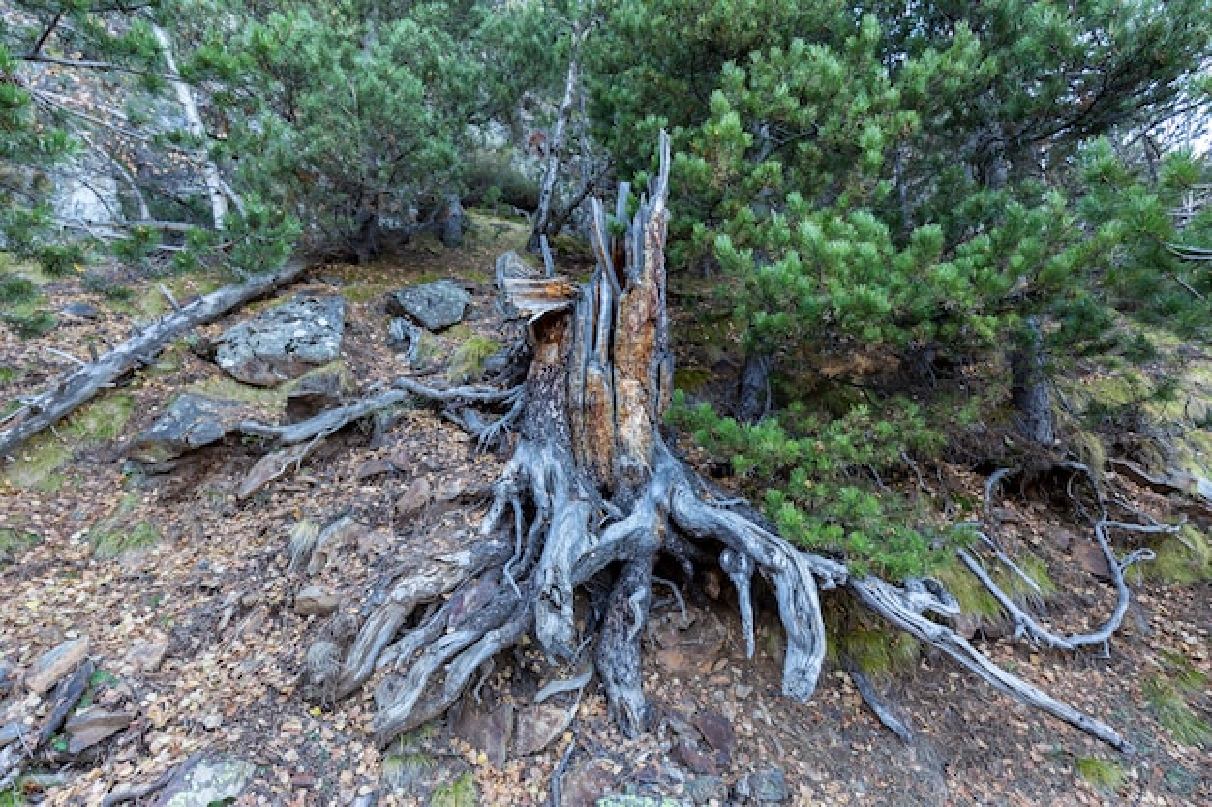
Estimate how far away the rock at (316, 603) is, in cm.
399.8
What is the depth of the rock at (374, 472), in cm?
518.4
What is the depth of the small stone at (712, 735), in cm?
380.7
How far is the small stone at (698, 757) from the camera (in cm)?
363.6
